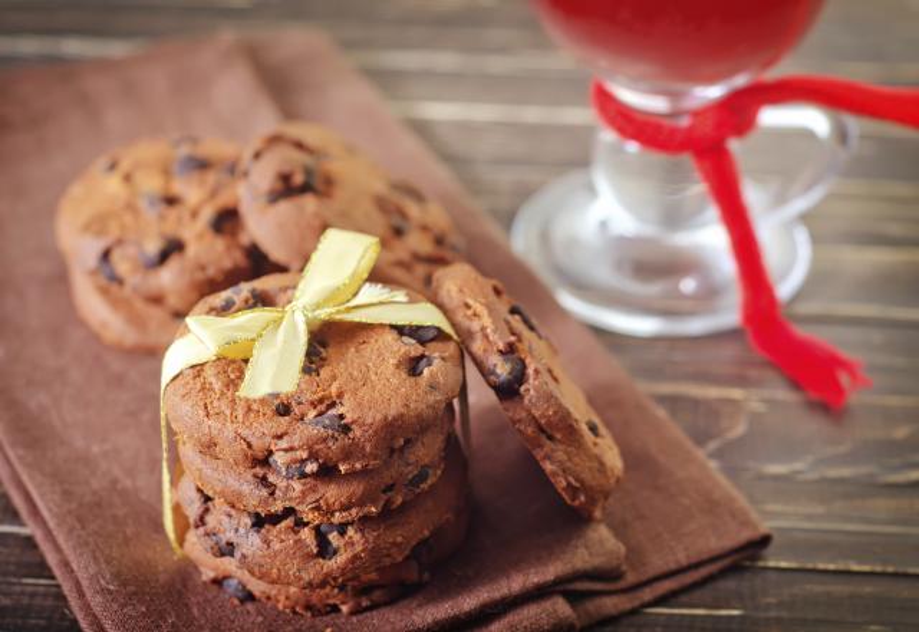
<question>From this photo, how wide is the ribbon tail at pixel (763, 300)?</question>
<answer>roughly 0.010 meters</answer>
<question>How far from the camera would you say the ribbon tail at pixel (763, 300) is?</question>
<answer>roughly 0.459 meters</answer>
